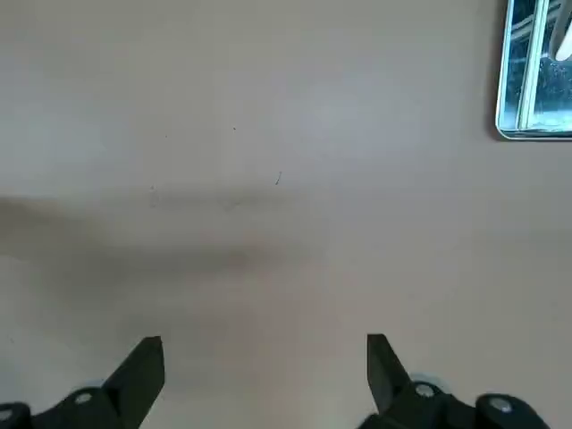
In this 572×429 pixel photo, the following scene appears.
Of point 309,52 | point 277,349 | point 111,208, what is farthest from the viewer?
point 277,349

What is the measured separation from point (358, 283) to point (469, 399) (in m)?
0.283

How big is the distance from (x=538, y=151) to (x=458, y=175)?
121mm

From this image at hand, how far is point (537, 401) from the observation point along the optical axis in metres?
0.576

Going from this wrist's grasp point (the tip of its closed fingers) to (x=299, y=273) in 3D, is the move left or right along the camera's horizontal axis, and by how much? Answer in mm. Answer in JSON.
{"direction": "right", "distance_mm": 28}

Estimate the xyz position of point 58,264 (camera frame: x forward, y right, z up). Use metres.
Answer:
(0.548, -0.365, -0.078)

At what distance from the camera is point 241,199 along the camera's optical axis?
0.525m

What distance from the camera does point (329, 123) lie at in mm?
504

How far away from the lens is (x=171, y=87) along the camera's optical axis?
0.498 meters

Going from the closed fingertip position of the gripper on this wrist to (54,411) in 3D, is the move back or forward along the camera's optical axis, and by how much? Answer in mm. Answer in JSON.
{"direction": "back", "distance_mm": 57}

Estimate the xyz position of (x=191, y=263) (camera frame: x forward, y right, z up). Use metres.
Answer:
(0.544, -0.150, -0.074)

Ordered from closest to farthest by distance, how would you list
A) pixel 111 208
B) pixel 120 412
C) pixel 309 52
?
pixel 120 412
pixel 309 52
pixel 111 208

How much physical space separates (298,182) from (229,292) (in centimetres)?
20.6

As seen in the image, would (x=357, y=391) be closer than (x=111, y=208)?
No

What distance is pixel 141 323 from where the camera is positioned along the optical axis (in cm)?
56.3

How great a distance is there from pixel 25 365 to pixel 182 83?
0.537 m

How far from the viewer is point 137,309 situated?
55.9cm

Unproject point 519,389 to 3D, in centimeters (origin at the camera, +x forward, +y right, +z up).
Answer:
(57.2, 38.8, -28.9)

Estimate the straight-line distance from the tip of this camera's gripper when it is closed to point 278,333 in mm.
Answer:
429

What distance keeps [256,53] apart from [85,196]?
336mm

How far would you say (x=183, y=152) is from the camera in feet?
1.686

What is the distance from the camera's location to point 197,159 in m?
0.516

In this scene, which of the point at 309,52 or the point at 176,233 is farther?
the point at 176,233

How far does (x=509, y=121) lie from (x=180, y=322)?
58.8 cm

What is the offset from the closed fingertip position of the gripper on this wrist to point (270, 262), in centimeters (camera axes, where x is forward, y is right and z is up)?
(38.6, -1.8, -1.8)

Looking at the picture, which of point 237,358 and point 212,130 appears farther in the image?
point 237,358

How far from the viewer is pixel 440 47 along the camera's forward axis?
0.483 meters
